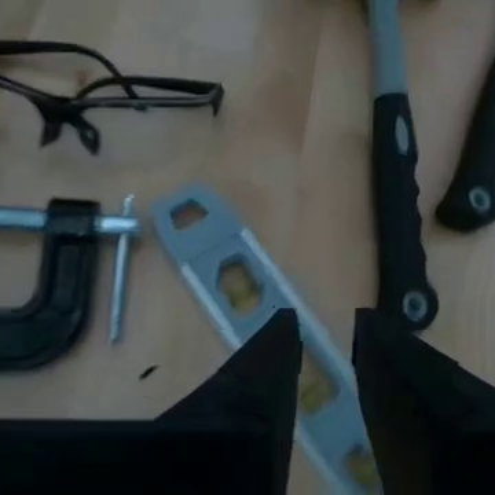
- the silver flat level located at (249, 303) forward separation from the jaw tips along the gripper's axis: 0.11 m
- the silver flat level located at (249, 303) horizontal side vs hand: left
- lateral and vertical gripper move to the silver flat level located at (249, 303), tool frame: left by 0.03 m, then down by 0.05 m
